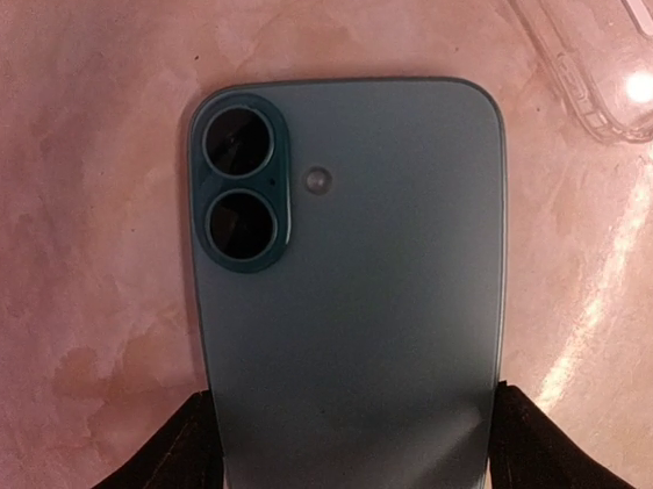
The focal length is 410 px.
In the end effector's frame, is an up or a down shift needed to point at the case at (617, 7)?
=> up
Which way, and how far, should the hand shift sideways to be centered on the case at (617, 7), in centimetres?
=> right by 7 centimetres
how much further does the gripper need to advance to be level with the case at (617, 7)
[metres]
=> roughly 0.04 metres
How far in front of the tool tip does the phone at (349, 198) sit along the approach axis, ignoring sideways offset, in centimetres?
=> roughly 2 centimetres
